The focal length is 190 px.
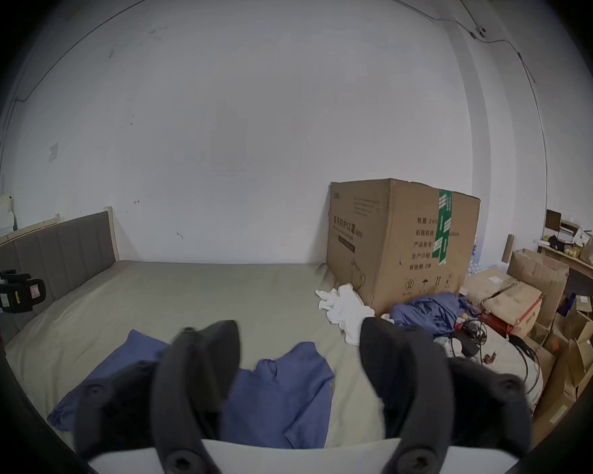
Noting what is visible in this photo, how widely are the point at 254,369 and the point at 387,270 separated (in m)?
0.49

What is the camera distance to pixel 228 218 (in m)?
1.07

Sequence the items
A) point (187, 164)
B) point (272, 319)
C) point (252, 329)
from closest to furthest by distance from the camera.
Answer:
point (252, 329) → point (272, 319) → point (187, 164)

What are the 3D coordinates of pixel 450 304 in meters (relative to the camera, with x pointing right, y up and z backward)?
(0.568, -0.251, -0.524)

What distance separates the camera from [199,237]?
42.13 inches

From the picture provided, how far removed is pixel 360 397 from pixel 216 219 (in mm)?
1071

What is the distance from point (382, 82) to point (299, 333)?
1541mm

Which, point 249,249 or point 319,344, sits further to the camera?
point 249,249

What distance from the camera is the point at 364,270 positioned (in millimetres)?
675

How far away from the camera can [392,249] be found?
0.56 m

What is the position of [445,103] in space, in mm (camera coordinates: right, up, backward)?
(1234, 1120, -995)

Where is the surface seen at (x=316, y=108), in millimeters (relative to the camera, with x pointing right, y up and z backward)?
(112, 766, -965)

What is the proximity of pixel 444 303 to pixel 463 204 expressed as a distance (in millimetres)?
395

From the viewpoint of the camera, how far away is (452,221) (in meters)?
0.56

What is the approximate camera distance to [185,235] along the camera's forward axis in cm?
105.5

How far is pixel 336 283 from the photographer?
0.91 metres

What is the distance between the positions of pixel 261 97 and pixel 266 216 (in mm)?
719

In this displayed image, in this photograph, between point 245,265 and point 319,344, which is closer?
point 319,344

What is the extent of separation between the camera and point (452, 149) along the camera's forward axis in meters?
1.11

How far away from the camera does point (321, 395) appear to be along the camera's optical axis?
0.32 meters

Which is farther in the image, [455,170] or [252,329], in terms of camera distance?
[455,170]

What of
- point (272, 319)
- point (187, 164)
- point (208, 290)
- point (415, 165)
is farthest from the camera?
point (415, 165)

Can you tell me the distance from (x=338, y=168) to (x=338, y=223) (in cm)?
35.6
